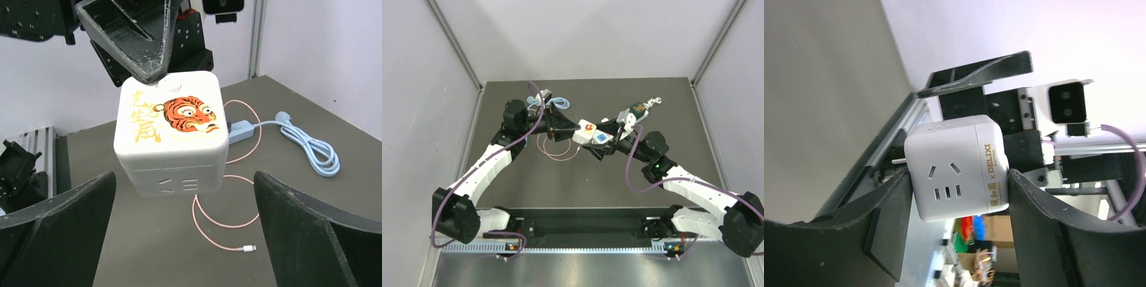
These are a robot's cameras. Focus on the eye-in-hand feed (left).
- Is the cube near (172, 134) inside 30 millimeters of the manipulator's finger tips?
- no
